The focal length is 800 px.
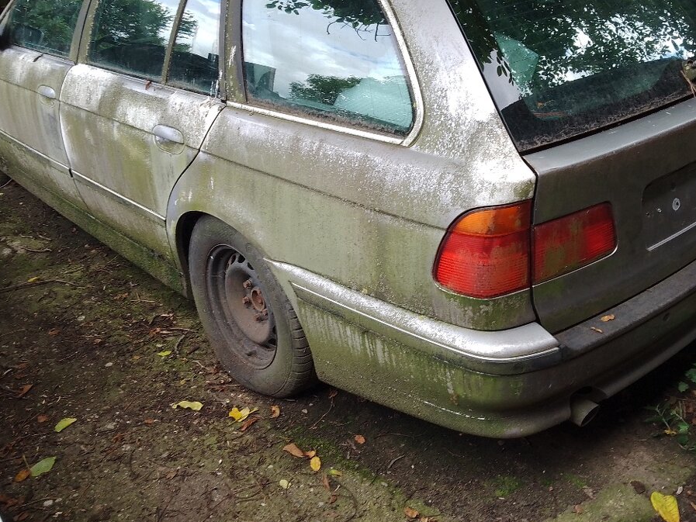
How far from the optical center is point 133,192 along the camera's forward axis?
3582 millimetres

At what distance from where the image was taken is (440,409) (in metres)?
2.50

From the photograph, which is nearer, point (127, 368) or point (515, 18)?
point (515, 18)

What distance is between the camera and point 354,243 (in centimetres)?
250

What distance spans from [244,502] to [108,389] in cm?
100

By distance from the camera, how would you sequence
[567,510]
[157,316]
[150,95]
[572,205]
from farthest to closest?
[157,316], [150,95], [567,510], [572,205]

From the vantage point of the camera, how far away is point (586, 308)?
2.36 m

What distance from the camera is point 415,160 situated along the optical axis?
232 cm

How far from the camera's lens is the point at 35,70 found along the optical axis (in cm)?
419

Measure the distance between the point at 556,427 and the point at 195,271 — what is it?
1.59 meters

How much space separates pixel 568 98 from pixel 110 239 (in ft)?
8.55

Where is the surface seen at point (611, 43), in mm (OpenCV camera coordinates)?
(834, -691, 2489)

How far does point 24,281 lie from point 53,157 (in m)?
0.73

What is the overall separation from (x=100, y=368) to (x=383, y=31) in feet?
6.87

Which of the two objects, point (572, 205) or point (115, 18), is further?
point (115, 18)

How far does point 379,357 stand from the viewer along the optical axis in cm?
258

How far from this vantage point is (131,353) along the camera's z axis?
148 inches

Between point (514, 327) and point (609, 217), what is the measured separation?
427mm

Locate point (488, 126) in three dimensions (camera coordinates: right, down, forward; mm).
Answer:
(390, -375, 2199)

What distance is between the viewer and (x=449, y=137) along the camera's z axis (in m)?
2.26

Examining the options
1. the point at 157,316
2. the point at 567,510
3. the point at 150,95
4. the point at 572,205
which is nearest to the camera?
the point at 572,205

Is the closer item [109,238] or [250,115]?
[250,115]

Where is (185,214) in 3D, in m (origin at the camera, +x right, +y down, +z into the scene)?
(-0.66, -0.19, 3.25)
